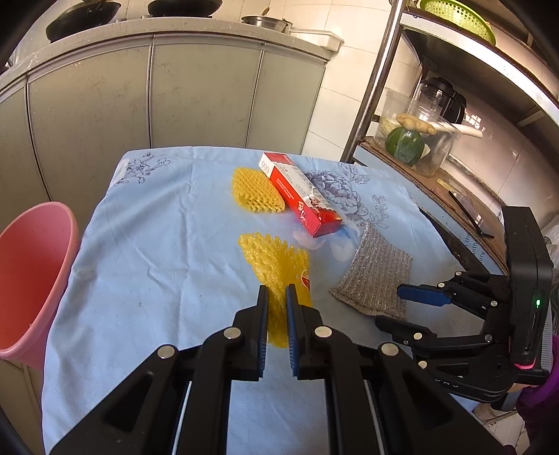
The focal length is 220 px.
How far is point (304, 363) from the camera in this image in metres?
0.067

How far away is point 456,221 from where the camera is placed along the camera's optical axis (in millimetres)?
344

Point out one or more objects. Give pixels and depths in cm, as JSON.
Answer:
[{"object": "worktop", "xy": [147, 245], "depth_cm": 18.4}]

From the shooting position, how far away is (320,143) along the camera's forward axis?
1010 mm

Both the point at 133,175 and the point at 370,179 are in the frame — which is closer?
the point at 133,175

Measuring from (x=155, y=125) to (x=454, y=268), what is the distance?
81.6 cm

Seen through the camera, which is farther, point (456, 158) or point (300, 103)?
point (300, 103)

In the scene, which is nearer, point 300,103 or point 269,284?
point 269,284

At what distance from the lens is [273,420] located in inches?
4.24

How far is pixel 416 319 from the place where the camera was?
18.8cm

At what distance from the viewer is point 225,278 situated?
0.601 ft

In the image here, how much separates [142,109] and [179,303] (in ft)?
2.017

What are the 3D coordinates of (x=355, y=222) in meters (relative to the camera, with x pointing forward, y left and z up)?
(0.284, -0.106, 0.021)

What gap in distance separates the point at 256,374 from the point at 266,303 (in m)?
0.041

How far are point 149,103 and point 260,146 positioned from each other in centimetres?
52.9

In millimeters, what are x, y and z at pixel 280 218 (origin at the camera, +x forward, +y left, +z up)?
(253, -3, 23)

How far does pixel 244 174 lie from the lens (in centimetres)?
26.6

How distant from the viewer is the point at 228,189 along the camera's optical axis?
0.267m
